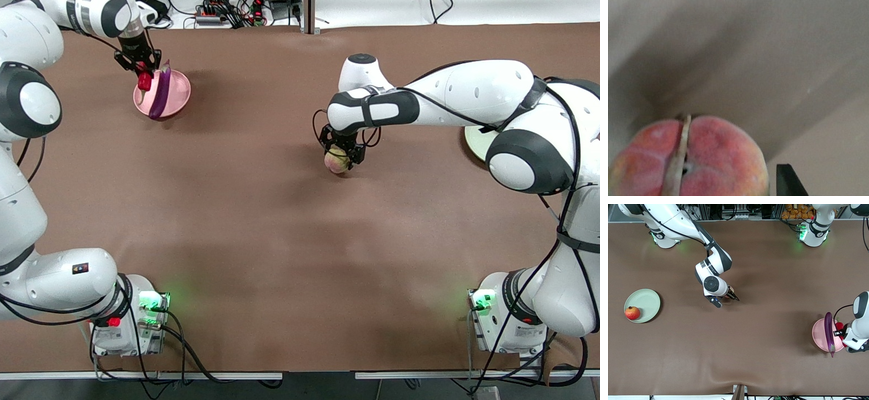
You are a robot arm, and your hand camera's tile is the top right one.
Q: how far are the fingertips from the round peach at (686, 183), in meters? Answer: I'd put it at 0.05 m.
